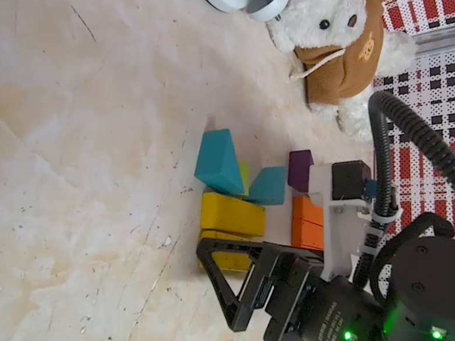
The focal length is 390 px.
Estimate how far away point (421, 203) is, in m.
0.836
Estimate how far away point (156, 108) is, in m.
0.307
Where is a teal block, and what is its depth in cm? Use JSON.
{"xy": [216, 165], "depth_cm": 33.4}
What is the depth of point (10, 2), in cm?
21.6
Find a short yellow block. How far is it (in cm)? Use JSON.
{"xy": [232, 216], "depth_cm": 36.3}
